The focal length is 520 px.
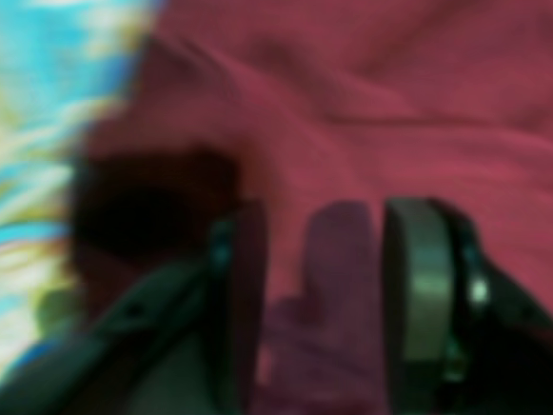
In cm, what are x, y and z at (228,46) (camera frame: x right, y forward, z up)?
(-1.4, 17.5, 5.1)

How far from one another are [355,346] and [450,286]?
3.68 inches

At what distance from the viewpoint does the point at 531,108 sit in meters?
0.173

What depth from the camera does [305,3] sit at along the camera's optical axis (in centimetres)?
17.6

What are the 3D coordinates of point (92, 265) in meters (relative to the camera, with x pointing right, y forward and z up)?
(-0.057, 0.171, -0.019)

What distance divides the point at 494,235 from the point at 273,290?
0.257ft

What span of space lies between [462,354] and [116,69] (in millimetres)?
139

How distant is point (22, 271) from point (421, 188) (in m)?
0.130

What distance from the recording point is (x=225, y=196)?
0.172m

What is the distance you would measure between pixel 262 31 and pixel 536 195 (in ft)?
0.353

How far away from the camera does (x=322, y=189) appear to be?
173mm

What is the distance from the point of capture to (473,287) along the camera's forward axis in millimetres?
82

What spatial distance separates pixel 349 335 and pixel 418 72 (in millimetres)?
91

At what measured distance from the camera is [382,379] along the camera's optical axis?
0.556 ft

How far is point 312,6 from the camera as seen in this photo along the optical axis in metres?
0.176

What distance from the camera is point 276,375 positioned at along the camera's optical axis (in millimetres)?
170

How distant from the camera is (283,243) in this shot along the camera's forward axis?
171mm

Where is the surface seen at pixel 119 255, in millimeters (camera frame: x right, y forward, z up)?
(-49, 172, -16)
